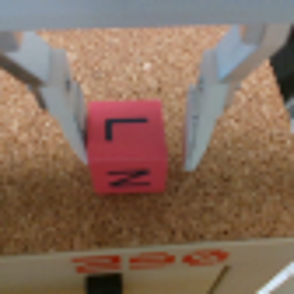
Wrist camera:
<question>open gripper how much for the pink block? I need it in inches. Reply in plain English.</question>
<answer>About 1.5 in across.</answer>
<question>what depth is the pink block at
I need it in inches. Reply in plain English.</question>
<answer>About 7.0 in.</answer>
